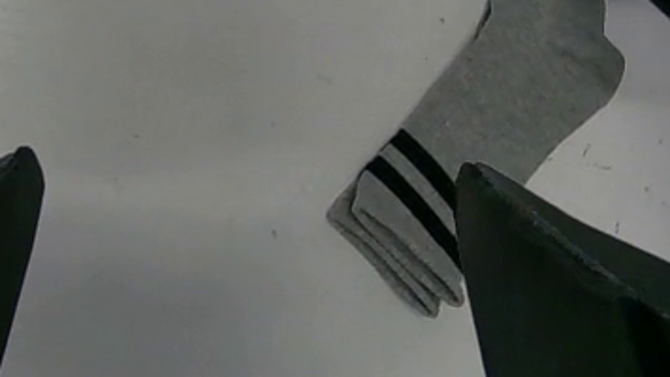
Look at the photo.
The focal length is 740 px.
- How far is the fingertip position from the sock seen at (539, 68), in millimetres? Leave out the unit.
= 308
